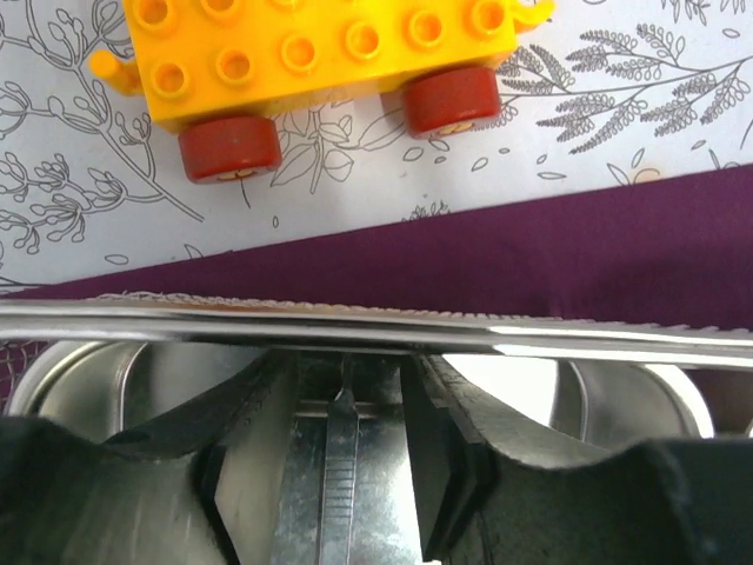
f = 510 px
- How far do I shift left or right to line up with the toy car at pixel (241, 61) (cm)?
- left by 2.6 centimeters
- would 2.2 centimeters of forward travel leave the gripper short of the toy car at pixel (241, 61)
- yes
